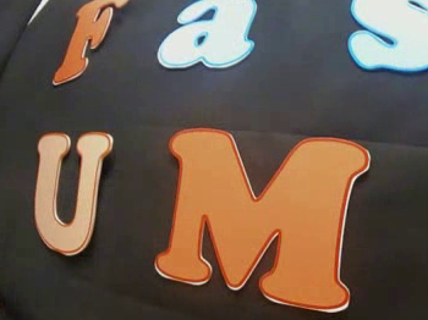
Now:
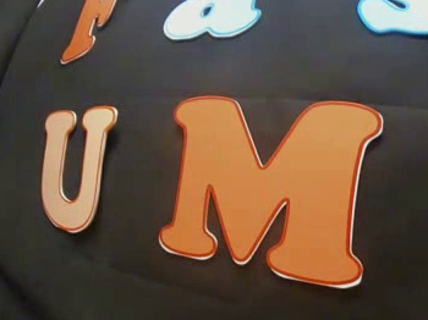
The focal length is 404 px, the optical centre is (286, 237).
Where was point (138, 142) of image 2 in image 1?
[134, 170]
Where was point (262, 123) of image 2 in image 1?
[255, 157]
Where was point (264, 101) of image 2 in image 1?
[257, 135]
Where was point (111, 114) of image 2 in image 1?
[107, 141]
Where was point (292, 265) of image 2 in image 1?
[283, 291]
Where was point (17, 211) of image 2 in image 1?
[10, 231]
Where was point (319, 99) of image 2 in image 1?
[310, 135]
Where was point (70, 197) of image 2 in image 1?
[64, 220]
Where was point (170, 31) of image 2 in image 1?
[164, 58]
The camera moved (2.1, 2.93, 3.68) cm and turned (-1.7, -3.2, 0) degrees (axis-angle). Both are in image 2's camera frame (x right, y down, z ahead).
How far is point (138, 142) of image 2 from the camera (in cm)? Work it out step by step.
In image 1: (134, 170)
Lens distortion: too large to triangulate
Depth by eye ≈ 67.4 cm
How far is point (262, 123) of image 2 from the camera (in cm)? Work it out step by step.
In image 1: (255, 157)
Lens distortion: too large to triangulate
Depth by eye ≈ 57.8 cm
